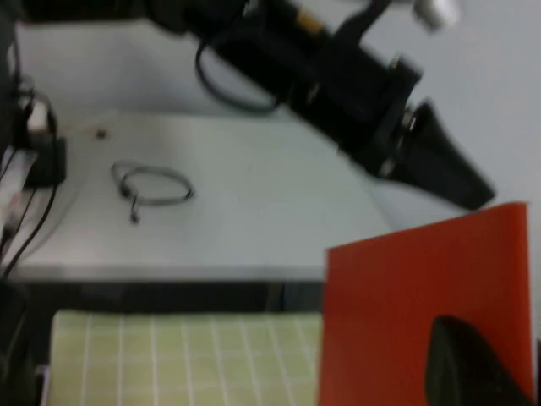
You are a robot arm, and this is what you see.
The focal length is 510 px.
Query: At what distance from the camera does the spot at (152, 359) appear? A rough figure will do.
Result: 609 mm
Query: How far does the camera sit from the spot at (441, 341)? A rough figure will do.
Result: 105 mm
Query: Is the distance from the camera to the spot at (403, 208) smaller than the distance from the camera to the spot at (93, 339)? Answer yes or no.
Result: no
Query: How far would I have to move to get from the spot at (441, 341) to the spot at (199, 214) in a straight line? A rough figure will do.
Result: 744 mm
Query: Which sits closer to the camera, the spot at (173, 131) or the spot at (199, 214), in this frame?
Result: the spot at (199, 214)
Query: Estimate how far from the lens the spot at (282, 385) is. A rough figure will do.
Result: 611 mm
